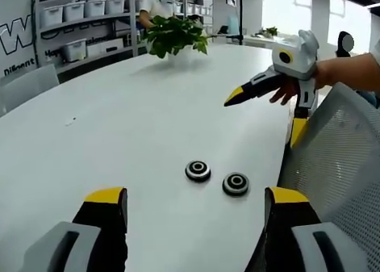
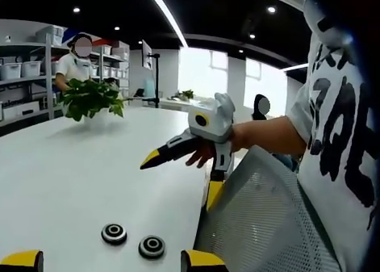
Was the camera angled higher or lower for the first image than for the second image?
lower

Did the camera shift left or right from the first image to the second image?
right

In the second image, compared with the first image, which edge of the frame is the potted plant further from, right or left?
right

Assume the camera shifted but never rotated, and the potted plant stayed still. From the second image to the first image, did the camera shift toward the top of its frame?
no

